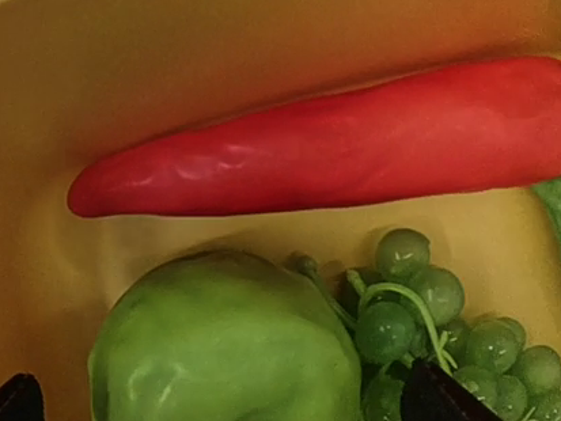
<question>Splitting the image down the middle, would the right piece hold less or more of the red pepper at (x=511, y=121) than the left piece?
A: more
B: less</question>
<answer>A</answer>
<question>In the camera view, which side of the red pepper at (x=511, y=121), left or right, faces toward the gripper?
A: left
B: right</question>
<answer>A</answer>
